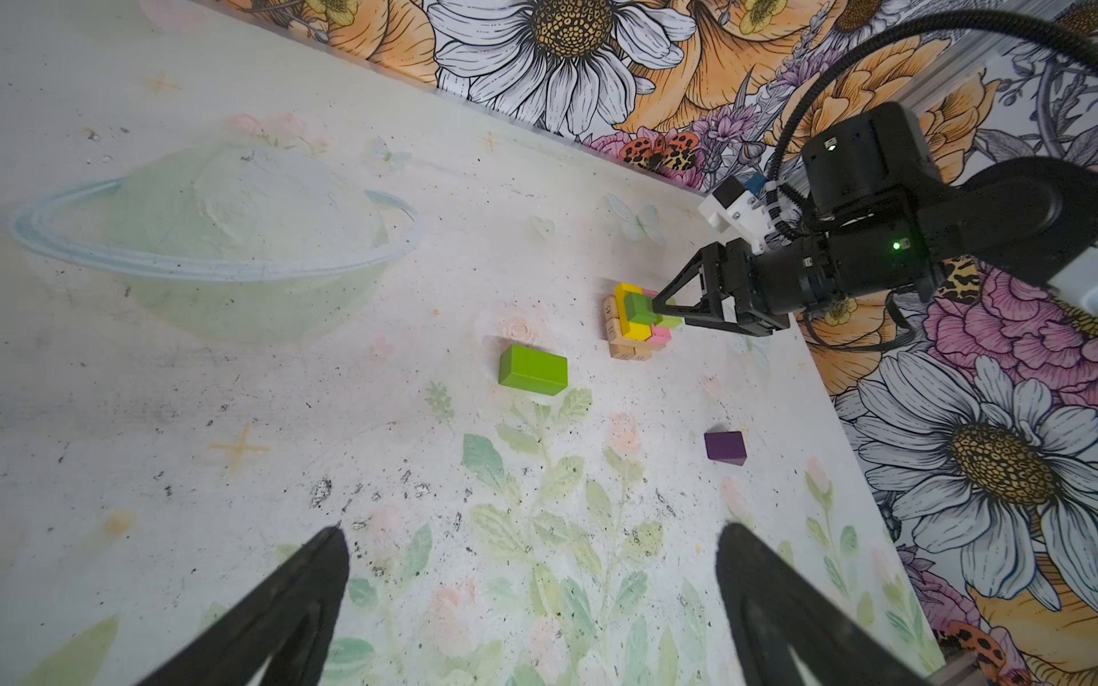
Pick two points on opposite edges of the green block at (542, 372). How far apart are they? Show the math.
Actual size ≈ 6.6 cm
Opposite edges: (500, 362), (567, 378)
Apparent size = sqrt((567 - 500)^2 + (378 - 362)^2) = 69 px
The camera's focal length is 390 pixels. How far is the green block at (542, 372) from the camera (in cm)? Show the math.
Distance from the camera = focal length * actual size / apparent size = 390 * 6.6 / 69 = 37.3 cm
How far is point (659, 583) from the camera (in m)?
0.36
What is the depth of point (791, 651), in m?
0.08
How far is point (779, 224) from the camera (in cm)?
35.7
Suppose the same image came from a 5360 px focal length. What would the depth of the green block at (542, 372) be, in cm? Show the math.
Distance from the camera = focal length * actual size / apparent size = 5360 * 6.6 / 69 = 512.7 cm
